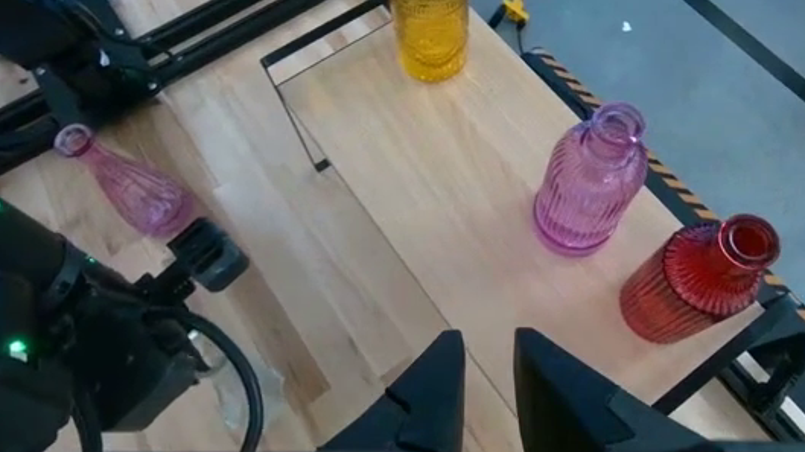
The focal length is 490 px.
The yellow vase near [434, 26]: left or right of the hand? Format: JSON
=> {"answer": "left"}
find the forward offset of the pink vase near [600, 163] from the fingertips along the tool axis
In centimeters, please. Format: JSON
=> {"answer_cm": 19.6}
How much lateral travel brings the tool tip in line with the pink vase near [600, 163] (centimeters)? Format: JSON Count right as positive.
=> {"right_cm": 8.2}
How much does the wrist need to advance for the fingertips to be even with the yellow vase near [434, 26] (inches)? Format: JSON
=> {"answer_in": 12.9}
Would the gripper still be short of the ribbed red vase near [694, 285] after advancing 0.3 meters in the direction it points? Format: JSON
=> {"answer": false}
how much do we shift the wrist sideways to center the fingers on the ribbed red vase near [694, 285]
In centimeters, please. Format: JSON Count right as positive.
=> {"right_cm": 13.1}
